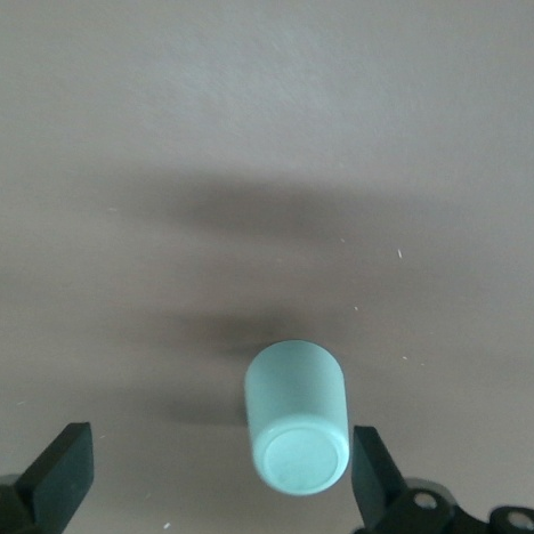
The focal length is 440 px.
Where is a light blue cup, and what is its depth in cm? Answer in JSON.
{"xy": [294, 379], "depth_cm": 28.5}
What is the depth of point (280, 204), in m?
0.294
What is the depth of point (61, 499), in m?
0.125
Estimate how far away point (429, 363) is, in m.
0.326
